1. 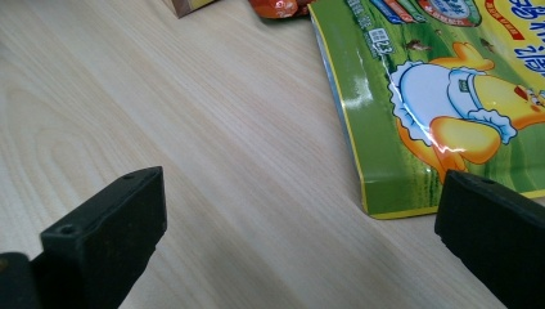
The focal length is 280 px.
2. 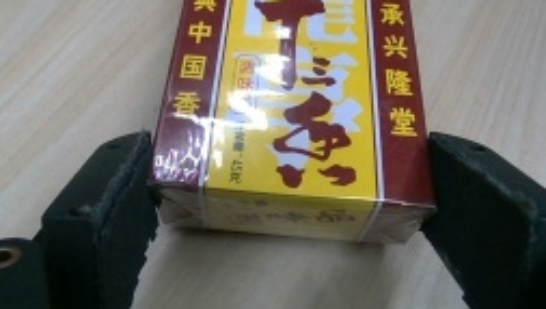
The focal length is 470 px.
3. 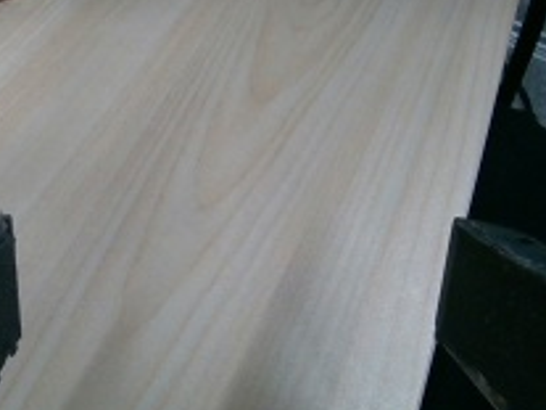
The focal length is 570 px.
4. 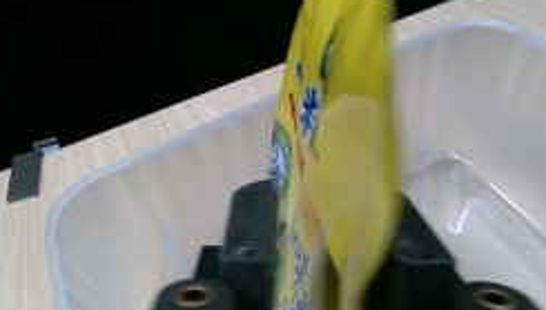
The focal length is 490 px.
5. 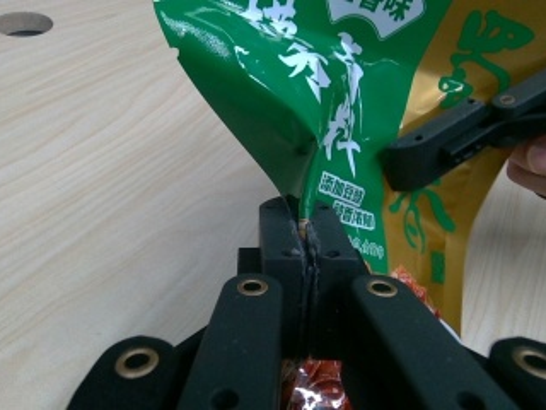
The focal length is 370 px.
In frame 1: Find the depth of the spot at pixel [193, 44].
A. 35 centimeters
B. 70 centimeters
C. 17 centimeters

C

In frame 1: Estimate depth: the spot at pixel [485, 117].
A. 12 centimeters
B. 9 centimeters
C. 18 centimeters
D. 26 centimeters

A

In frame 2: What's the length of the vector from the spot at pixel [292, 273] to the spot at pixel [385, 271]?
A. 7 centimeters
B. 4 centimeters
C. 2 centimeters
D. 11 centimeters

C

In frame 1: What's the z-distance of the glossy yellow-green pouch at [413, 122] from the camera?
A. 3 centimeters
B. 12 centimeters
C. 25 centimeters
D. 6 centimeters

B

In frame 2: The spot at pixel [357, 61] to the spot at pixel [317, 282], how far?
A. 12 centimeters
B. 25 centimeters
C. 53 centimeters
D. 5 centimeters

D

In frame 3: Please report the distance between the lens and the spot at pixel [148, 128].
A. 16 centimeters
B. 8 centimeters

A

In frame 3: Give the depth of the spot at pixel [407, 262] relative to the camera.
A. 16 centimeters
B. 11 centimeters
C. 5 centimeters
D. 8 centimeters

A

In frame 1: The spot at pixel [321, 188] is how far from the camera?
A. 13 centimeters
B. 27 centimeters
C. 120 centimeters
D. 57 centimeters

A

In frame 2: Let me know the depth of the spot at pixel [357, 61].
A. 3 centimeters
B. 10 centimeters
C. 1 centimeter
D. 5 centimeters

B

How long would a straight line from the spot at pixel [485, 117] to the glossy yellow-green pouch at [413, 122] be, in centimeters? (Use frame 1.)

3 centimeters

